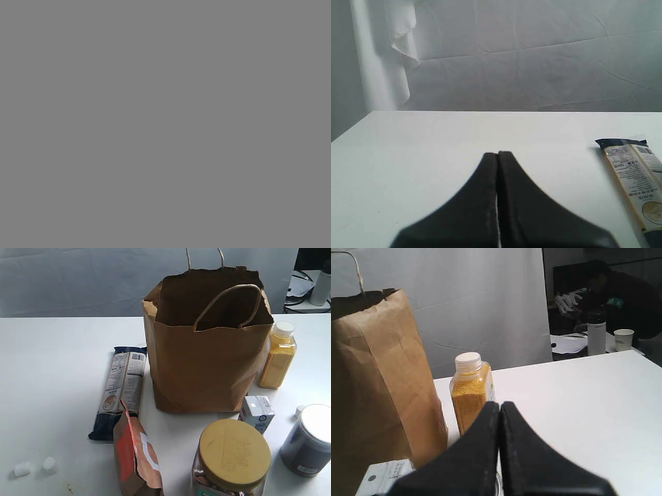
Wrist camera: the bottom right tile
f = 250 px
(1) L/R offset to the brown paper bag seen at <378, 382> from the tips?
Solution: Left by 12.9 centimetres
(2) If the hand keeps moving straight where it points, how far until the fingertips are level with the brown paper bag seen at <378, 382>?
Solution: ~15.7 centimetres
